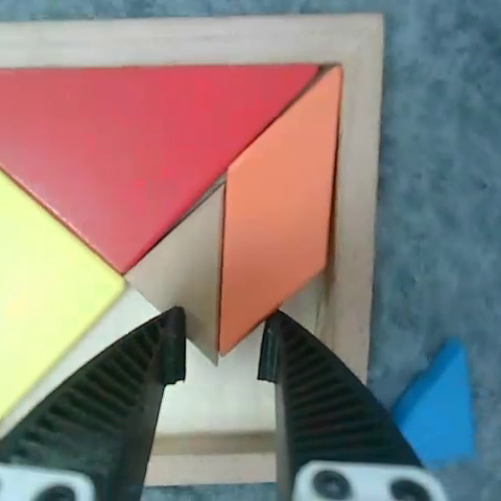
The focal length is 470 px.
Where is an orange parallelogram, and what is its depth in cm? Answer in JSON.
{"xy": [280, 209], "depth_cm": 12.7}
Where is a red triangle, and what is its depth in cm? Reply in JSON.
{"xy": [118, 136], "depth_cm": 12.8}
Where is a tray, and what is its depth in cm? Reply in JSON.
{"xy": [363, 209], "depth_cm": 12.9}
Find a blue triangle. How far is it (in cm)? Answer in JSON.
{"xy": [436, 402], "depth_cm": 13.4}
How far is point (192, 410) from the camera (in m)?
0.148
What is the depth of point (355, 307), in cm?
13.5
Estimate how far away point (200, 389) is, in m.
0.147
